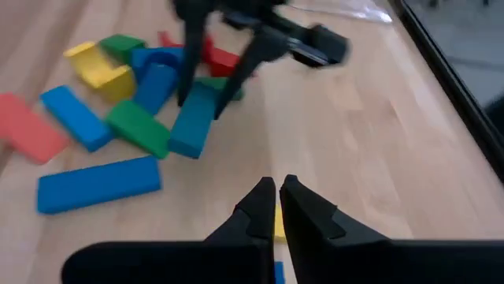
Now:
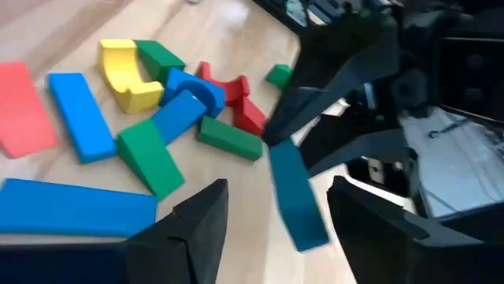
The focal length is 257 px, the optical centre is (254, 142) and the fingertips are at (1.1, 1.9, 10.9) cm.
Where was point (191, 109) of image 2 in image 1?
[163, 76]
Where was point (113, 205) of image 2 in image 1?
[121, 171]
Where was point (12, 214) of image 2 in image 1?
[51, 198]
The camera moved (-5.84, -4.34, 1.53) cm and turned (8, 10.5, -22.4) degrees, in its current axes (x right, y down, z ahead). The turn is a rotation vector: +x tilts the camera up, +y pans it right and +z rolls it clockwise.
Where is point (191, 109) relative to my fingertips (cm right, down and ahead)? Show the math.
Same point in image 1: (163, 76)
Lens distortion: small
Corrected for the turn = (163, 76) rotated by (-8, -10.5, 22.4) degrees = (139, 69)
Disparity in x = 139 - 191 = -52 px
Pixels from centre = 139 - 254 = -115 px
Depth = (focal length * move right - pixels from centre * move ahead) / disparity = (257 * (-5.84) - (-115) * 1.53) / (-52) = (-1500.88 - (-175.95)) / (-52) = -1324.93 / (-52) = 25.5 cm
Right of the camera = (x - centre x) * depth / focal length = (191 - 254) * 25.5 / 257 = -6.3 cm
Down from the camera = (y - centre y) * depth / focal length = (109 - 142) * 25.5 / 257 = -3.3 cm
Offset = (right, down, depth) - fingertips = (-6.3, -3.3, 25.5) - (1.1, 1.9, 10.9) = (-7.4, -5.2, 14.6) cm
Is that point where the fingertips would close? no
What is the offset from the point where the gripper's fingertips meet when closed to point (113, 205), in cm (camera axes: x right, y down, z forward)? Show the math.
Same point in image 1: (121, 171)
Lens distortion: small
Corrected for the turn = (121, 171) rotated by (-8, -10.5, 22.4) degrees = (44, 142)
Disparity in x = 44 - 113 = -69 px
Pixels from centre = 44 - 254 = -210 px
Depth = (focal length * move right - pixels from centre * move ahead) / disparity = (257 * (-5.84) - (-210) * 1.53) / (-69) = (-1500.88 - (-321.3)) / (-69) = -1179.58 / (-69) = 17.1 cm
Right of the camera = (x - centre x) * depth / focal length = (113 - 254) * 17.1 / 257 = -9.4 cm
Down from the camera = (y - centre y) * depth / focal length = (205 - 142) * 17.1 / 257 = 4.2 cm
Offset = (right, down, depth) - fingertips = (-9.4, 4.2, 17.1) - (1.1, 1.9, 10.9) = (-10.5, 2.3, 6.2) cm
Is that point where the fingertips would close? no
